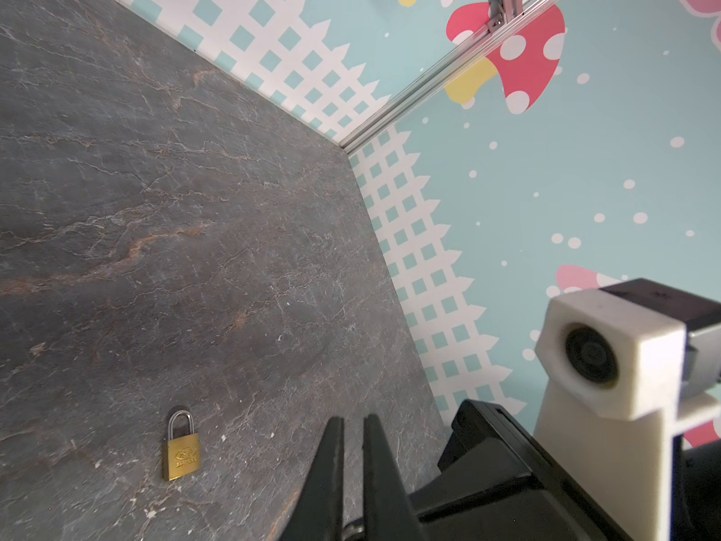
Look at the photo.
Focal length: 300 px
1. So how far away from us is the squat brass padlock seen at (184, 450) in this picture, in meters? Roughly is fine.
approx. 0.23 m
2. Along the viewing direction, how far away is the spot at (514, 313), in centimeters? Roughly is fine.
approx. 61 cm
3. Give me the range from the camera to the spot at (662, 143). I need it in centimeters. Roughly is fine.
approx. 50 cm
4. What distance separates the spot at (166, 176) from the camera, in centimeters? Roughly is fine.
approx. 31 cm
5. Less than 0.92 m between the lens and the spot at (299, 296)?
yep
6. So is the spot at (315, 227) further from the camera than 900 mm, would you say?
nope
